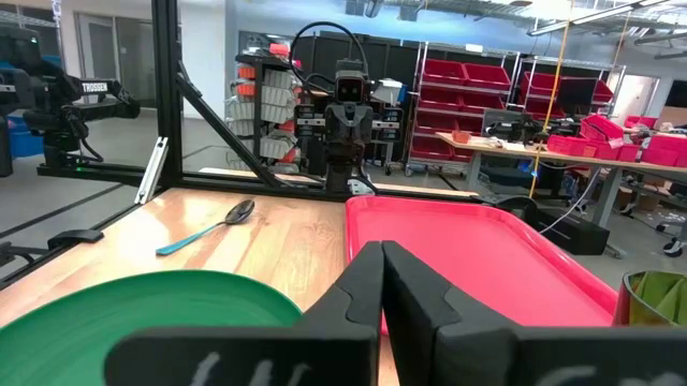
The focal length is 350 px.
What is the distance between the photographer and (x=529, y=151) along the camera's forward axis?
2419mm

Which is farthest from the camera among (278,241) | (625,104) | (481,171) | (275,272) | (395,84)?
(625,104)

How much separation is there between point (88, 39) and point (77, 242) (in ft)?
17.97

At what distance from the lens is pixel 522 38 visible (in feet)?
15.06

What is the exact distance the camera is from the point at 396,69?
4.17 metres

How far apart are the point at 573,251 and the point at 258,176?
2816 mm

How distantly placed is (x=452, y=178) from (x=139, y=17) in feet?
15.17

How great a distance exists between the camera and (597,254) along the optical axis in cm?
268.4

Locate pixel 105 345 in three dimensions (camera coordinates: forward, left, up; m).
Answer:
(0.300, 0.210, -0.133)

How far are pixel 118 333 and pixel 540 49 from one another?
5.52 m

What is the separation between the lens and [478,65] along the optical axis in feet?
12.48

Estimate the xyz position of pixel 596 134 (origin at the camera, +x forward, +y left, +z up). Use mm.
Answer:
(2496, -1821, 433)

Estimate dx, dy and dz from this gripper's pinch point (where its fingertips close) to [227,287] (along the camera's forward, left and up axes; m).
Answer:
(0.259, 0.137, -0.082)

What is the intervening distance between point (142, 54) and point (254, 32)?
1555 mm

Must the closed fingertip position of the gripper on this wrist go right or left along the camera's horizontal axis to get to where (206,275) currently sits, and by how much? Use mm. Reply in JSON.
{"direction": "left", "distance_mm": 161}

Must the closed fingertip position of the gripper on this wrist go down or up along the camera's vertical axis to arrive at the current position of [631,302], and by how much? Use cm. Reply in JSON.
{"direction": "down", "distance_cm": 4.1}

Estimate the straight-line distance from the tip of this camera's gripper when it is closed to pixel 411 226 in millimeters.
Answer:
561

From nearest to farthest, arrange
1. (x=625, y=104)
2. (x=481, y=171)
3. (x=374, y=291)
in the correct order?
1. (x=374, y=291)
2. (x=481, y=171)
3. (x=625, y=104)

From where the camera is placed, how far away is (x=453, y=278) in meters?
0.49

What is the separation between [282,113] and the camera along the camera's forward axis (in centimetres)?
285.2

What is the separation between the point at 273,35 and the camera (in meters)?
4.62

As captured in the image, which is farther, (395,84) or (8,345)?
(395,84)

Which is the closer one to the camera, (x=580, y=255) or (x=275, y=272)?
(x=275, y=272)

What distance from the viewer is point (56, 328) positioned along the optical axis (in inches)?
11.65

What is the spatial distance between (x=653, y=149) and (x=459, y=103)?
1798mm

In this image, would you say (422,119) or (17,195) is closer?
(17,195)

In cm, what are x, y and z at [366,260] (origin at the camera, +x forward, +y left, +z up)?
(8.8, -0.5, -1.7)
